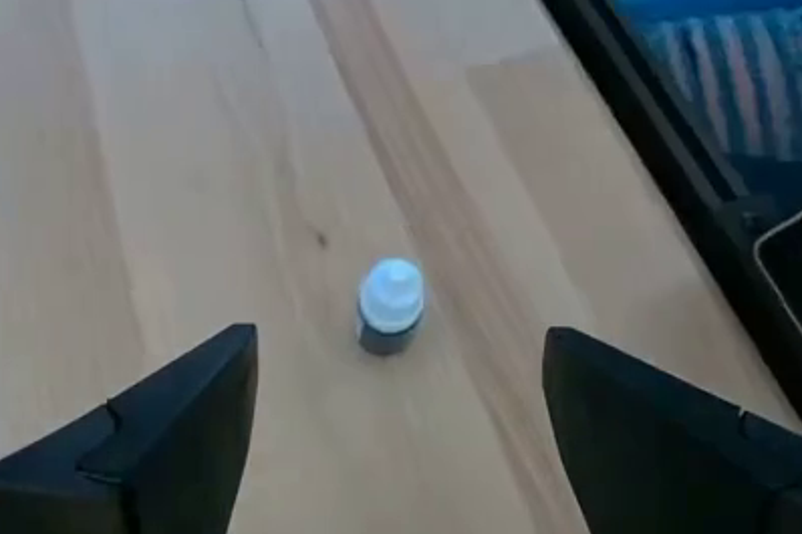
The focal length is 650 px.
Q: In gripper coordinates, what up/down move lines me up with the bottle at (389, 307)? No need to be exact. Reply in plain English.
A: The gripper's vertical error to the bottle at (389, 307), expressed in its own frame, is 21 millimeters down.
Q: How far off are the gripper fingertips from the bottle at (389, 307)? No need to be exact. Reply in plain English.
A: The separation between the fingertips and the bottle at (389, 307) measures 65 millimeters.
